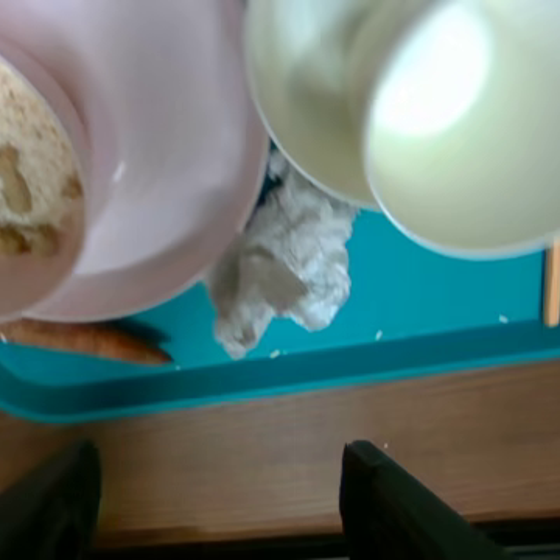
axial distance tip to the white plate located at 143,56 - 6 inches
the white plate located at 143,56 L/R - left
